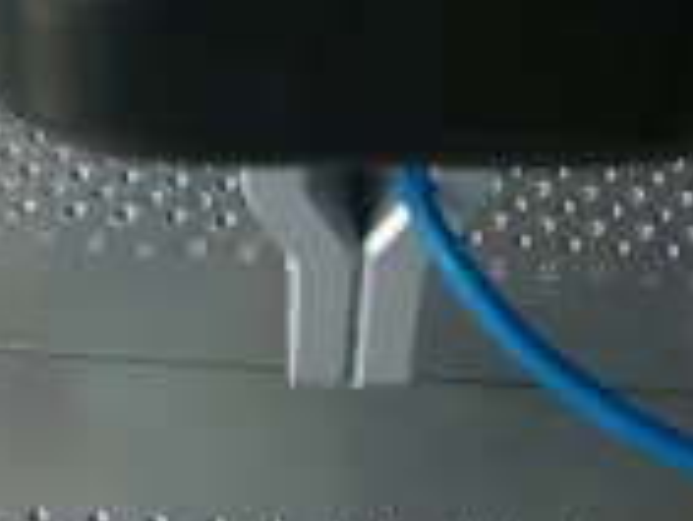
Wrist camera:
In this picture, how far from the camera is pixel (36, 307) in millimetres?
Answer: 551 mm
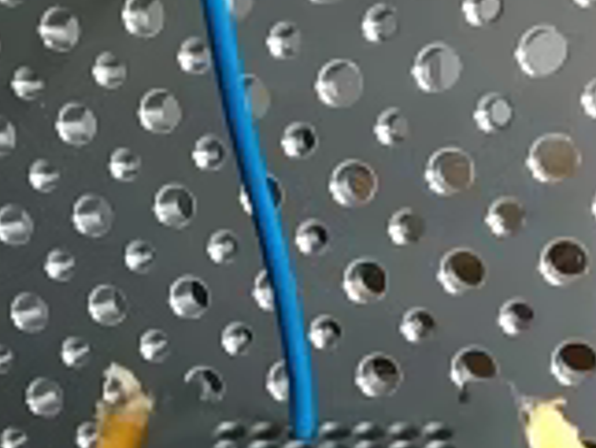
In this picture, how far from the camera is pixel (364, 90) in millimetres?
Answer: 223 mm
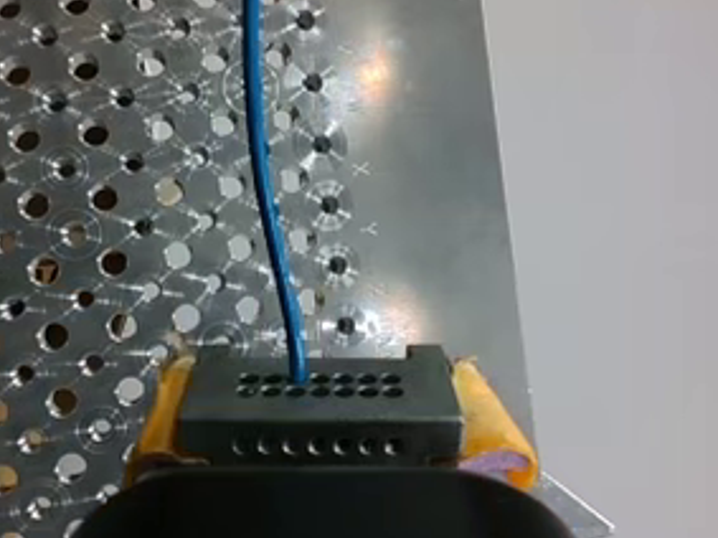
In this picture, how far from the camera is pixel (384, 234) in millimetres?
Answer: 253 mm
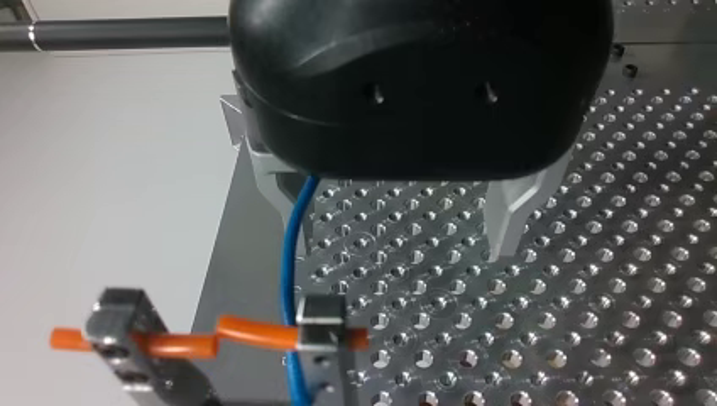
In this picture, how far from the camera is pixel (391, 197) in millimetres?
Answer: 311 mm
